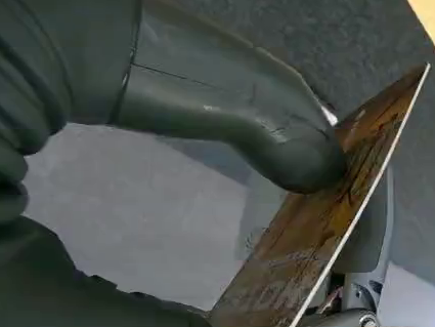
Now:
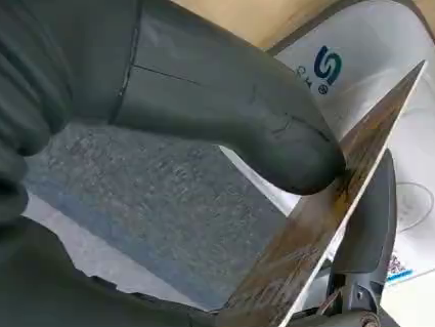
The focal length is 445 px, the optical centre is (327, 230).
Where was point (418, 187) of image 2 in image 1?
out of view
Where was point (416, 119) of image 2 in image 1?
out of view
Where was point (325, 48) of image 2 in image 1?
out of view
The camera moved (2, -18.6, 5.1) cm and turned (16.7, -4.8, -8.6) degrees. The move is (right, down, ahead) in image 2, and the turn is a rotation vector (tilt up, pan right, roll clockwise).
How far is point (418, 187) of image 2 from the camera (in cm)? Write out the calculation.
Same point in image 1: out of view, so can't triangulate
Estimated depth ≈ 17.4 cm
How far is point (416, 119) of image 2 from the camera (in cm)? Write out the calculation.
Same point in image 1: out of view, so can't triangulate
Estimated depth ≈ 15.3 cm
